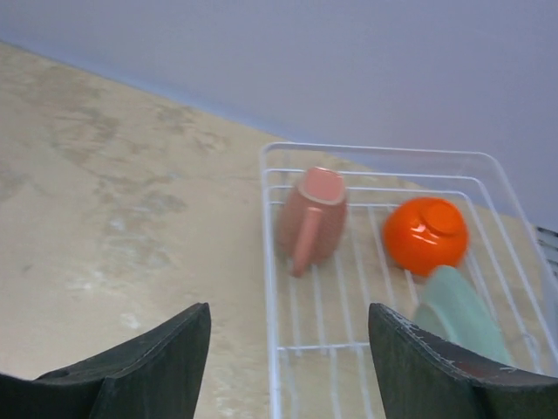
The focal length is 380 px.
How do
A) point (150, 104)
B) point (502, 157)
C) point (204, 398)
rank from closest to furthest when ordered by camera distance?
point (204, 398)
point (502, 157)
point (150, 104)

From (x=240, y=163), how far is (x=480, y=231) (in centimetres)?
37.5

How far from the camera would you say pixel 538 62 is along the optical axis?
411 mm

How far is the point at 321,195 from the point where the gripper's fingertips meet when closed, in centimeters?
25.2

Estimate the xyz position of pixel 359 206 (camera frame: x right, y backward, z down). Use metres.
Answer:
(0.118, -0.549, -0.004)

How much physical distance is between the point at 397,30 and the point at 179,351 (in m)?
0.453

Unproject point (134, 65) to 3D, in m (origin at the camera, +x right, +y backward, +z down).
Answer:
(-0.234, -0.625, -0.233)

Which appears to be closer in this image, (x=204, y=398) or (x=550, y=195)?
(x=204, y=398)

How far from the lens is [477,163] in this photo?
1.768 feet

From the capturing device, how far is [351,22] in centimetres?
45.2

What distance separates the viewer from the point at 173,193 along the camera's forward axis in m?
0.527

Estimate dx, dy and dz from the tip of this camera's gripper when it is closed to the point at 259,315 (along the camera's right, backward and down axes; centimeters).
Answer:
(-2.6, -29.7, 8.6)

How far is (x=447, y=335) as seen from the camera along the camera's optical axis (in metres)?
0.280

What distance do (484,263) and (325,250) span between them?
25.2cm

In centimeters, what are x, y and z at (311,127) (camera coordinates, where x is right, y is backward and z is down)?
(5.2, -59.3, -12.9)

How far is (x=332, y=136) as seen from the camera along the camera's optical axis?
1.944ft

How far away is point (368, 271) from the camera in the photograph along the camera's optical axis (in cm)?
48.7

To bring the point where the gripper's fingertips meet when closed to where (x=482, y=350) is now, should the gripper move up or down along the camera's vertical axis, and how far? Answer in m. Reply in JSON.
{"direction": "down", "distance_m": 0.059}

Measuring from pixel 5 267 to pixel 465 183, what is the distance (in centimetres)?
62.2

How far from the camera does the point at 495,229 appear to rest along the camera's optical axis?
0.560 metres

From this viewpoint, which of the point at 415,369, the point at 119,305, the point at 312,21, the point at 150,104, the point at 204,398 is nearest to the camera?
the point at 415,369

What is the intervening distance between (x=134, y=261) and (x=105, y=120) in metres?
0.252

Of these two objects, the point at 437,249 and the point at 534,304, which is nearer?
the point at 437,249

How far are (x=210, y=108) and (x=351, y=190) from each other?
0.267 meters

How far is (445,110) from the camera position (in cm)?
49.6

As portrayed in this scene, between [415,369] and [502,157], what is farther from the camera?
[502,157]

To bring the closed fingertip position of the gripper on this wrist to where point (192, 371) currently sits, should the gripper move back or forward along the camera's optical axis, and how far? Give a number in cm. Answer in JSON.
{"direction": "back", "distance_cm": 2.9}
